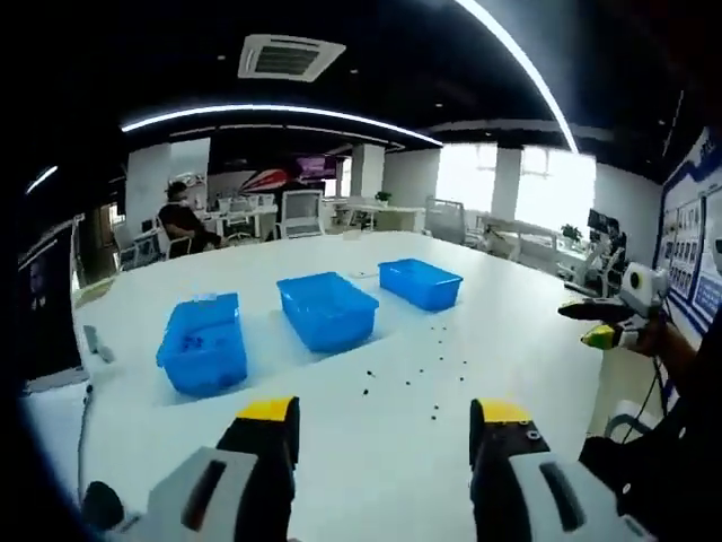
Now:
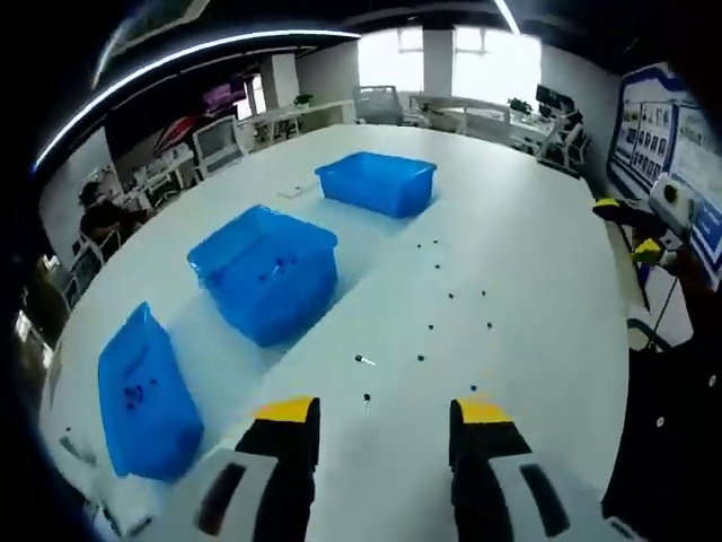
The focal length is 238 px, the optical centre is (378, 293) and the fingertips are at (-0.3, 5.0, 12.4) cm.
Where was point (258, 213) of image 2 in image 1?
[333, 277]
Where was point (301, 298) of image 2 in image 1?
[346, 332]
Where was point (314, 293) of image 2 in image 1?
[355, 332]
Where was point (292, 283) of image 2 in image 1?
[343, 322]
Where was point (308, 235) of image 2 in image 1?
[361, 299]
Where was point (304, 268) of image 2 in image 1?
[353, 315]
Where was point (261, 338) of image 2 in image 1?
[312, 345]
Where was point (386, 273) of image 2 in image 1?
[404, 337]
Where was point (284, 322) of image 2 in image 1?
[331, 341]
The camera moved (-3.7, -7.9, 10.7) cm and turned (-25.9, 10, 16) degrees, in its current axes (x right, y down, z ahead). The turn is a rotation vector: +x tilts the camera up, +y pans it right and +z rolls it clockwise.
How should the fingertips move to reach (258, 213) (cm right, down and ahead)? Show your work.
Match in image 1: (333, 277)
Lens distortion: too large to triangulate
Depth ≈ 27.2 cm
Right of the camera ≈ -15.7 cm
Down from the camera ≈ -10.5 cm
From the fingertips = (right, down, depth) − fingertips = (-15.7, -10.5, 27.2) − (-0.3, 5.0, 12.4) = (-15.4, -15.5, 14.8) cm
Between the fingers? no
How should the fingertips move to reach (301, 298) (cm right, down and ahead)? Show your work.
Match in image 1: (346, 332)
Lens distortion: small
Corrected for the turn = (346, 332) rotated by (25.9, -10, -16) degrees = (298, 237)
Disparity in y = 237 − 298 = -61 px
Pixels from centre = 237 − 293 = -56 px
Depth = (focal length × move down − pixels from centre × move ahead) / disparity = (238 × (-7.9) − (-56) × 10.7) / (-61) = (-1880.2 − (-599.2)) / (-61) = -1281 / (-61) = 21.0 cm
Right of the camera ≈ -7.0 cm
Down from the camera ≈ 0.4 cm
From the fingertips = (right, down, depth) − fingertips = (-7.0, 0.4, 21.0) − (-0.3, 5.0, 12.4) = (-6.7, -4.6, 8.6) cm
Between the fingers? no
